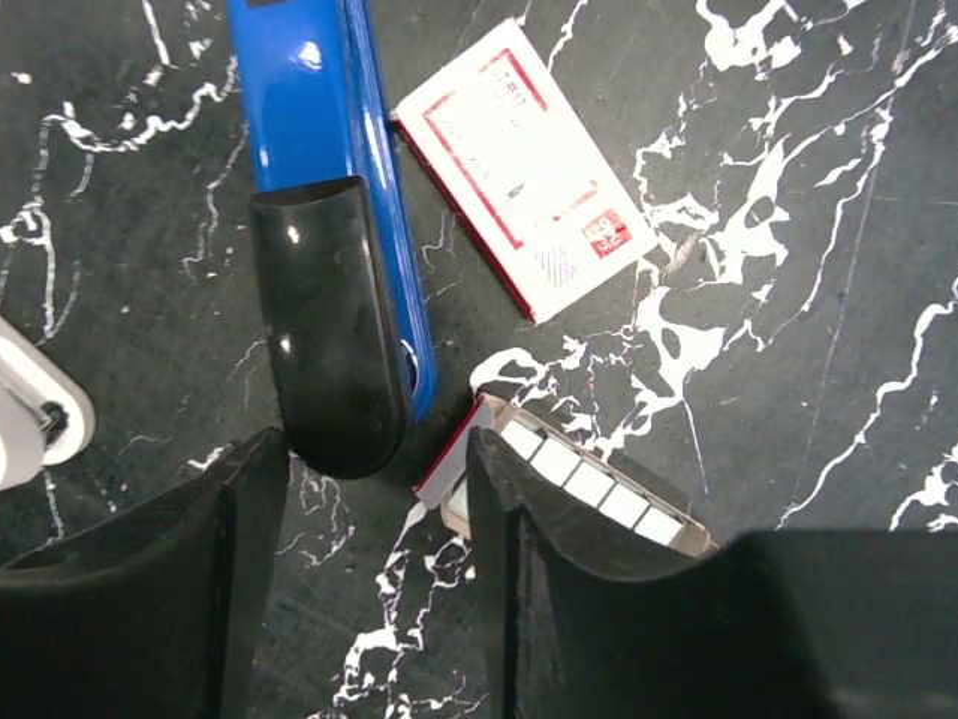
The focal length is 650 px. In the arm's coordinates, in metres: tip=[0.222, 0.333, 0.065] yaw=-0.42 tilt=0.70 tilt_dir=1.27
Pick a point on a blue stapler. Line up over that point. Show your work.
Blue stapler: pixel (342, 295)
Where the gripper would land: (372, 442)
Gap right in the image ~ -0.004 m
Gap up in the image ~ 0.034 m
Image right, in the arm's axes = (cos(yaw), sin(yaw)) = (cos(-0.42), sin(-0.42)) = (0.913, -0.408)
Image up, in the arm's axes = (-sin(yaw), cos(yaw)) = (0.408, 0.913)
Move = gap right * image right + gap up * image up = -0.004 * (0.913, -0.408) + 0.034 * (0.408, 0.913) = (0.010, 0.033) m
New position = tip + move = (0.222, 0.333) + (0.010, 0.033) = (0.232, 0.366) m
Length of the move = sqrt(0.010**2 + 0.033**2) = 0.034 m
Already lined up (within 0.02 m)? 0.034 >= 0.02, so no
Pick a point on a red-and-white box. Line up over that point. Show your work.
Red-and-white box: pixel (491, 126)
Where the gripper would land: (372, 442)
Gap right in the image ~ 0.027 m
Gap up in the image ~ 0.074 m
Image right, in the arm's axes = (cos(yaw), sin(yaw)) = (cos(-0.42), sin(-0.42)) = (0.913, -0.408)
Image up, in the arm's axes = (-sin(yaw), cos(yaw)) = (0.408, 0.913)
Move = gap right * image right + gap up * image up = 0.027 * (0.913, -0.408) + 0.074 * (0.408, 0.913) = (0.055, 0.057) m
New position = tip + move = (0.222, 0.333) + (0.055, 0.057) = (0.277, 0.390) m
Length of the move = sqrt(0.055**2 + 0.057**2) = 0.079 m
Already lined up (within 0.02 m)? 0.079 >= 0.02, so no
